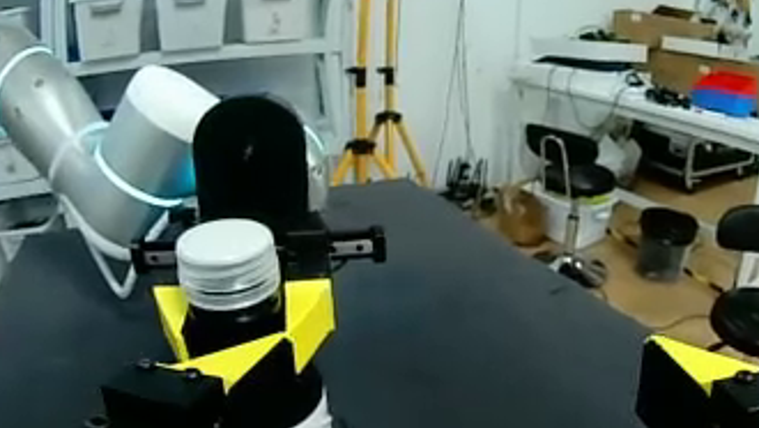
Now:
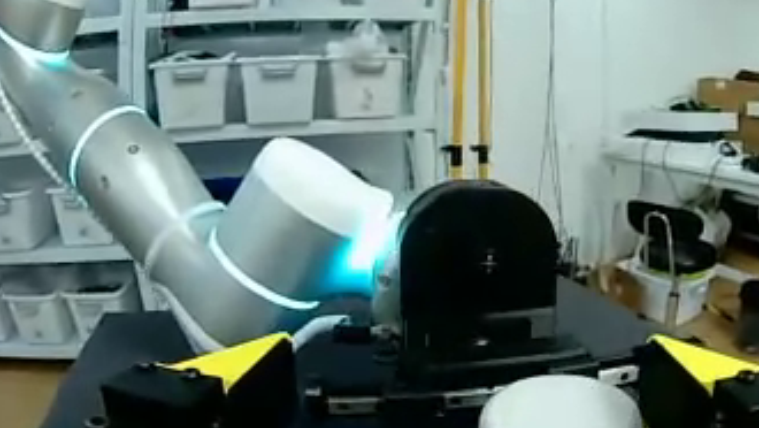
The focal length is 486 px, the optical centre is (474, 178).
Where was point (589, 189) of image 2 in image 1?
[498, 113]
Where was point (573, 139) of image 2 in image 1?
[482, 63]
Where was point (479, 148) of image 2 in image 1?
[386, 70]
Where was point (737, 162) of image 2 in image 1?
[641, 92]
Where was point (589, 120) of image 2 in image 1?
[500, 46]
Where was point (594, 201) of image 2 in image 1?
[503, 124]
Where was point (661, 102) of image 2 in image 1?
[572, 30]
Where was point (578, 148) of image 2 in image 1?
[487, 72]
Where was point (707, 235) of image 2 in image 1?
[606, 161]
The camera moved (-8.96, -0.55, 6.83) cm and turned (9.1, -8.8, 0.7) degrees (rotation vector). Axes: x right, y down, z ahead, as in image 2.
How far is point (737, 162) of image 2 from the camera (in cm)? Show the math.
In image 1: (641, 92)
Lens distortion: too large to triangulate
Estimated depth ≈ 189.6 cm
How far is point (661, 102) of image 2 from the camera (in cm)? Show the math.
In image 1: (572, 30)
Lens distortion: too large to triangulate
Estimated depth ≈ 296.8 cm
